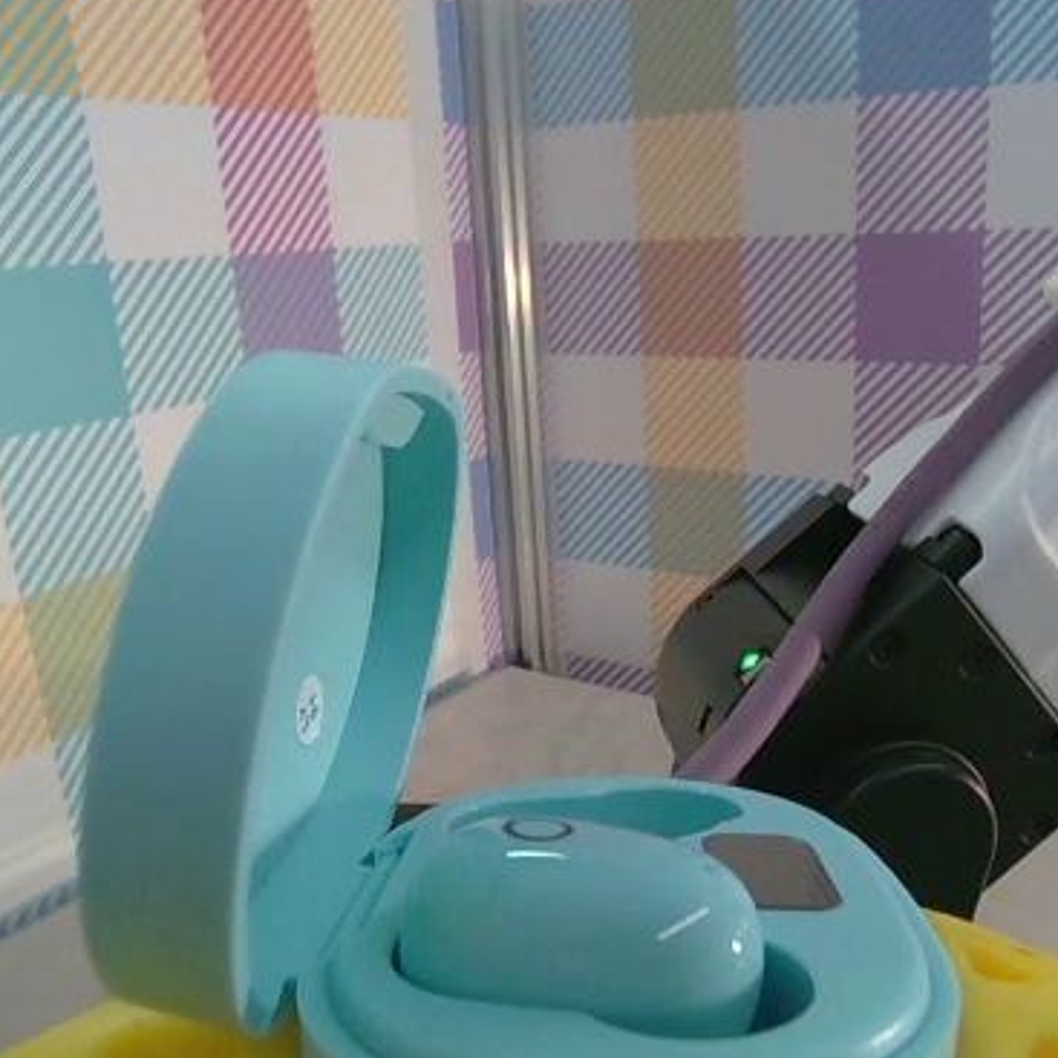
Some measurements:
Operator: Give me the range from the camera to the case lid at x=278, y=627. Use centimetres.
Robot: Its depth is about 4.9 centimetres.
Operator: I'd like the real length of the earbud at x=612, y=923, please. Use centimetres.
Robot: Maybe 1.9 centimetres.
Operator: Using depth, how far is the pale teal charging case at x=246, y=860 from the case lid at x=278, y=627? Use centimetres.
Robot: roughly 1.1 centimetres
